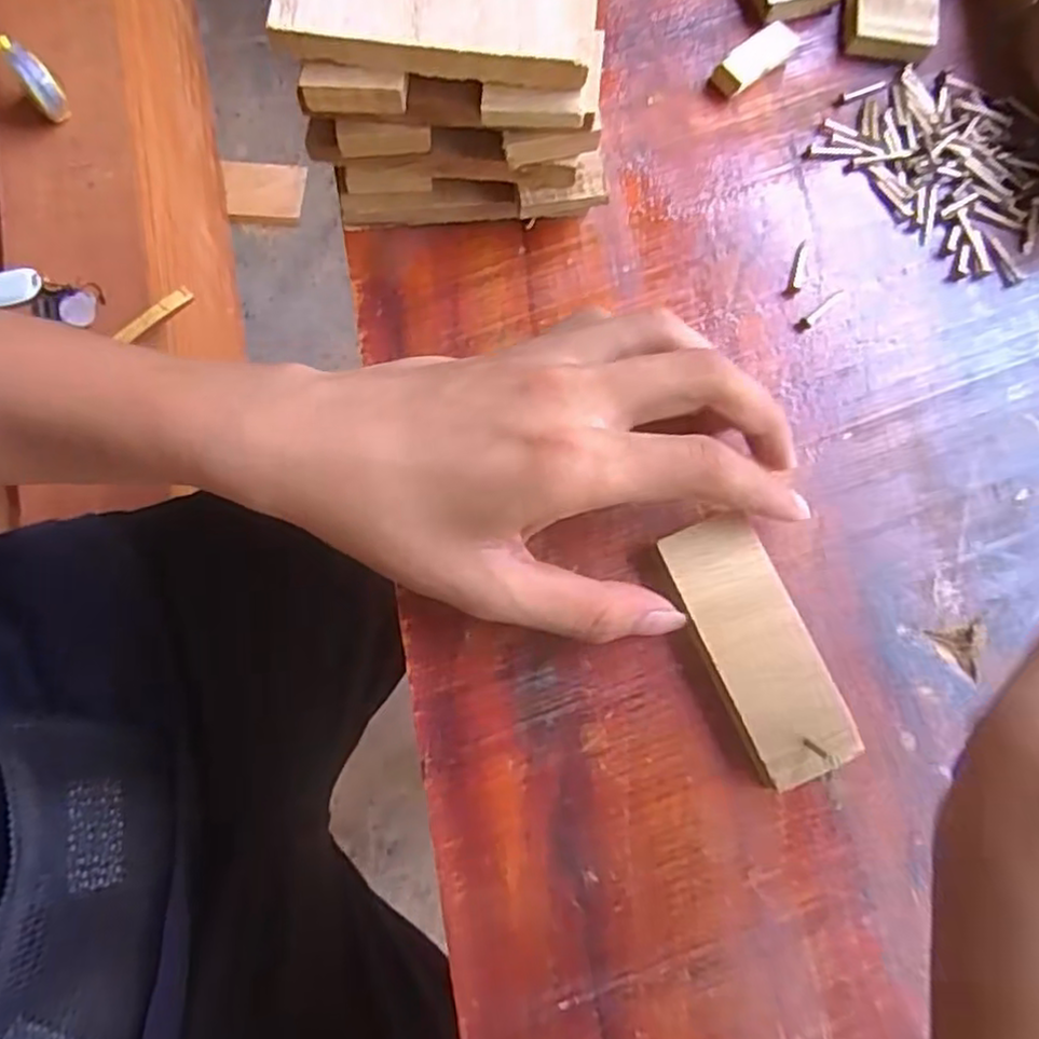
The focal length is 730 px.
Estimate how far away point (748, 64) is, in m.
0.300
